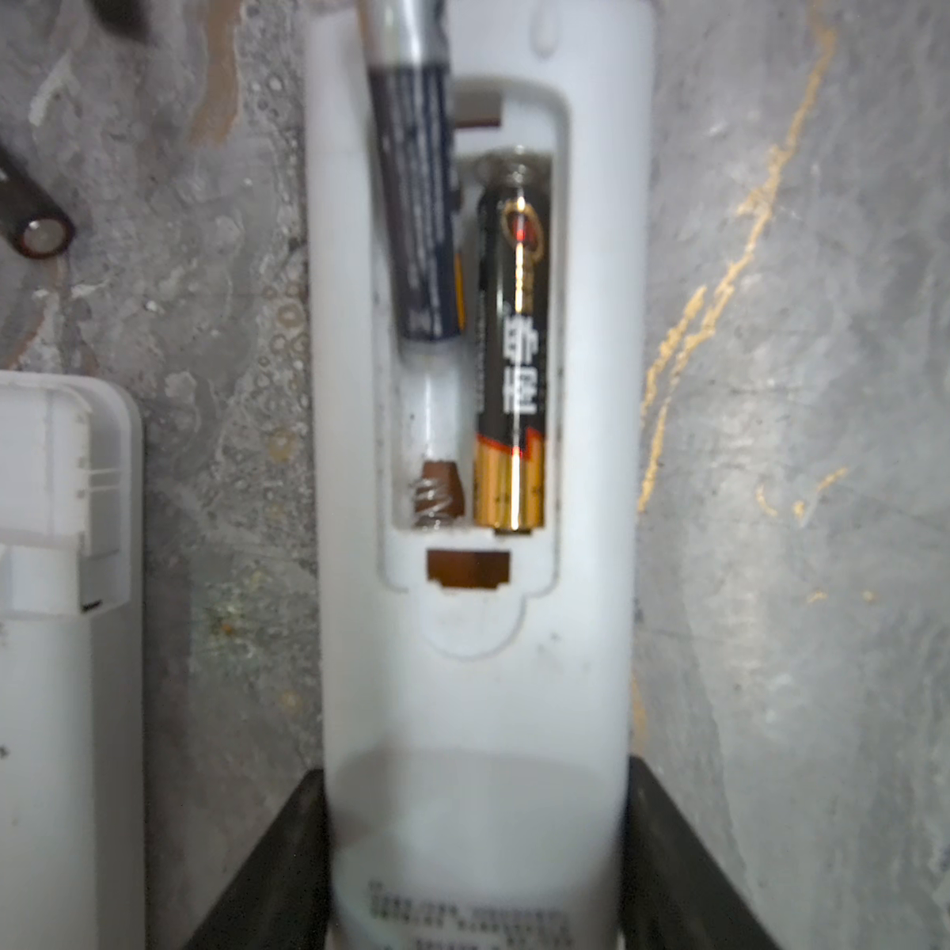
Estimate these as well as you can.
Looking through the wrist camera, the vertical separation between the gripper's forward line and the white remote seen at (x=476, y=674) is 31 mm up.
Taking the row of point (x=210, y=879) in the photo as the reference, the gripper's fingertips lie above it.
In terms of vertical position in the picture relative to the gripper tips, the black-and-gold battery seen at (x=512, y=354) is further up.
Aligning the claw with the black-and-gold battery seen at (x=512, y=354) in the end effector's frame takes 7 mm right and 71 mm up.
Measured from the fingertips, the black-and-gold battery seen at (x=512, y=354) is 72 mm away.
